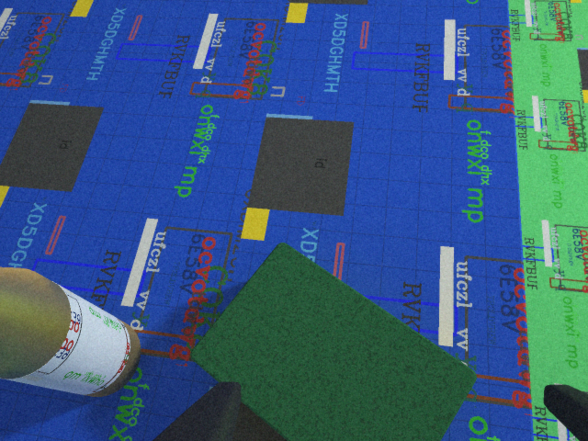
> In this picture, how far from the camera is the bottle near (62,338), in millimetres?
194 mm
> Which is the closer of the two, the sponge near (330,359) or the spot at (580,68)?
the sponge near (330,359)
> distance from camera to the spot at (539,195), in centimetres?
107.1 cm
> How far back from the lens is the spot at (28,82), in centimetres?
36.6 cm
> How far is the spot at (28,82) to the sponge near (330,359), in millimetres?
315 mm
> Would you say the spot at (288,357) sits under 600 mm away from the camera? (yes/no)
yes
